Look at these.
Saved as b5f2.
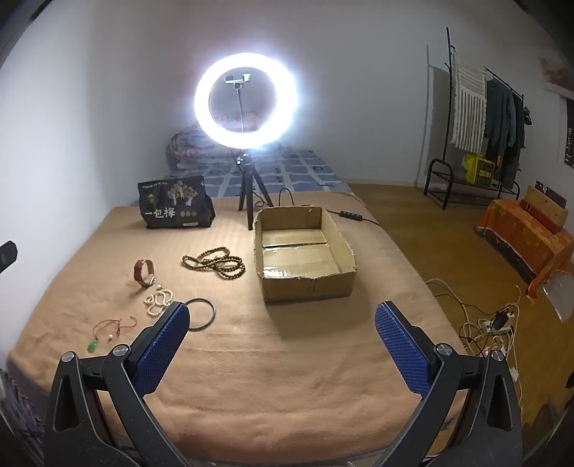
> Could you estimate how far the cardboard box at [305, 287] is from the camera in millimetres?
353 mm
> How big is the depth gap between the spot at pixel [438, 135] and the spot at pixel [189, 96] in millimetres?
333 mm
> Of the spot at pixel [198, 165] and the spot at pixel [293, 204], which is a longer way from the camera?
the spot at pixel [198, 165]
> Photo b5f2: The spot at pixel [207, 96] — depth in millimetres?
472 mm
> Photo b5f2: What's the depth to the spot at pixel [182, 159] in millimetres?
1237 mm
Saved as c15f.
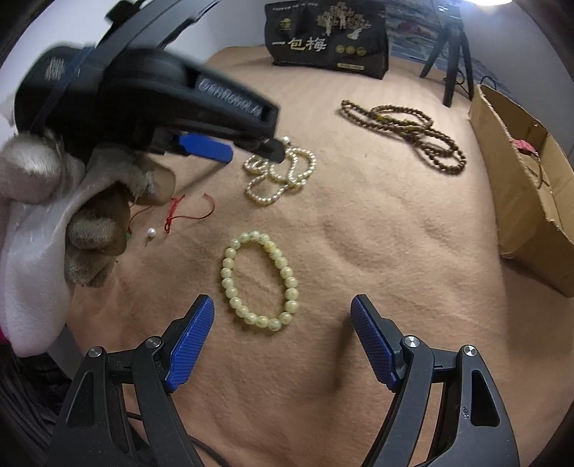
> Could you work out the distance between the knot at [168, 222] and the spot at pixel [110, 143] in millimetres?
107 mm
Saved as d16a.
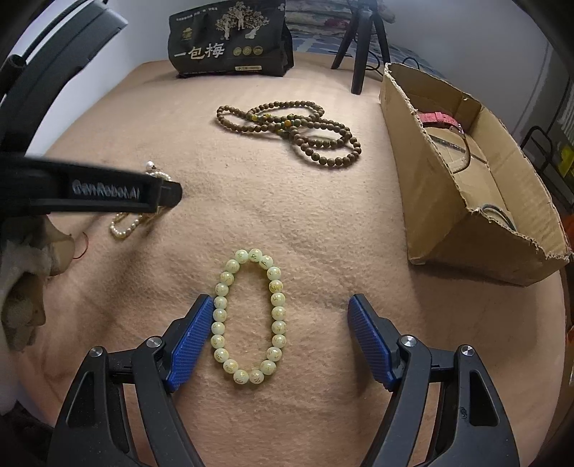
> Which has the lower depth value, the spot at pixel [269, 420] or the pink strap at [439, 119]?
the spot at pixel [269, 420]
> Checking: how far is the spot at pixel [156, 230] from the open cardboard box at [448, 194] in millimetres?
179 mm
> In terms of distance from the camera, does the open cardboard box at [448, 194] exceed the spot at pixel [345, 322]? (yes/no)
no
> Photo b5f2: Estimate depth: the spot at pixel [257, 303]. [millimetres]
378 mm
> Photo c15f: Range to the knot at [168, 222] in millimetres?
173 mm
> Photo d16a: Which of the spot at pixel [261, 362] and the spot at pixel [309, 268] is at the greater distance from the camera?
the spot at pixel [309, 268]
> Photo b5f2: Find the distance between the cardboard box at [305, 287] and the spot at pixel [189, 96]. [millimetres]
1689 mm
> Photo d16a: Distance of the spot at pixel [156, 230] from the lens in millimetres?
140 mm
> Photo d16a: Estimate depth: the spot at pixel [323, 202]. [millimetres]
149 mm
